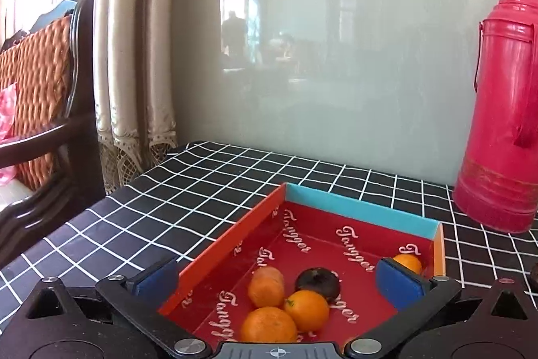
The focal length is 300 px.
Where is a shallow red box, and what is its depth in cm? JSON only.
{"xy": [334, 204], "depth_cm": 29.1}
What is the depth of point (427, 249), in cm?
25.8
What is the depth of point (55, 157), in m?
0.57
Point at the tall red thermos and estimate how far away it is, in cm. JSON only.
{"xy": [513, 107], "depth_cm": 27.0}
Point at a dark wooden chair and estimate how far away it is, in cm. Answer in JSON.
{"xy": [37, 134], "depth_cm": 45.1}
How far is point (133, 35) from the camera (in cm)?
46.8
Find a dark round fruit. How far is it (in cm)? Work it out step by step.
Location: (316, 281)
Edges: (298, 275), (340, 291)
Size in the image = sqrt((340 - 298)^2 + (291 - 275)^2) = 45 px
Physical size: about 3.6 cm
Distance from the camera = focal length * physical size / size in the image = 300 * 3.6 / 45 = 24.0 cm
